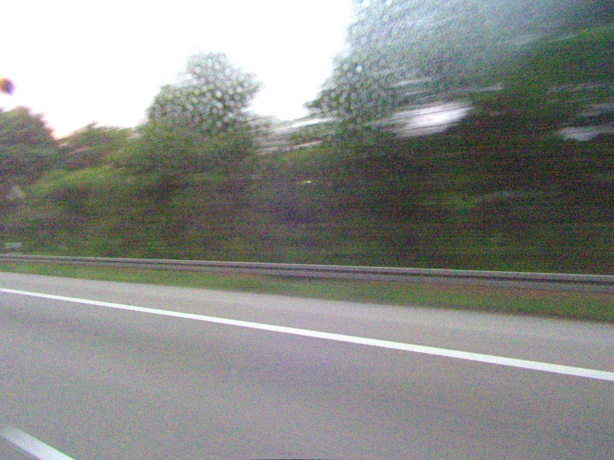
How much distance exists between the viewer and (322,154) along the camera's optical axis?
14798mm

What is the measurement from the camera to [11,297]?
960 cm

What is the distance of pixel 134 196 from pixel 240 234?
28.2ft

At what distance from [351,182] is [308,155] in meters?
2.35

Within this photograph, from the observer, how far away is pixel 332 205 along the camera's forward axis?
14.7 metres

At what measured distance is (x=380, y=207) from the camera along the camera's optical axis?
45.7 feet

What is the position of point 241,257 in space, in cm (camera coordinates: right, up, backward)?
(-272, -109, -1555)

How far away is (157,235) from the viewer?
1861cm

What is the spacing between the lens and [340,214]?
14.0m

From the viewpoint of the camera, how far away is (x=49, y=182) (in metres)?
24.3

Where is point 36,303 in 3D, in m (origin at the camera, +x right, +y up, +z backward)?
(-6.54, -1.70, -8.78)

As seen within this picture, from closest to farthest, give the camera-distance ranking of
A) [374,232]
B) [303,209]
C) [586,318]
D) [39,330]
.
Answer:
[39,330], [586,318], [374,232], [303,209]

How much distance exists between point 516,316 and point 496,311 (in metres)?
0.48

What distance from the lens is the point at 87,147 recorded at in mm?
31212

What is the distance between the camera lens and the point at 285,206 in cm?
1506

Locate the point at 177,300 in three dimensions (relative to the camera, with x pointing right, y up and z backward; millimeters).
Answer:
(-3176, -1665, -9084)

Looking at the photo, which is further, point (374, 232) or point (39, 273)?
point (39, 273)

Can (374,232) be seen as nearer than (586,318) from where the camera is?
No

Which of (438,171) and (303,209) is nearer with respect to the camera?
(438,171)

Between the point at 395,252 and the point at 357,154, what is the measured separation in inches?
147

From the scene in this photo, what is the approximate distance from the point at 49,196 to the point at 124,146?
451 inches

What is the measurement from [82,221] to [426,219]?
21.8m

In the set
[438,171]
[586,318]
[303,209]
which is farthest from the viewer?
[303,209]
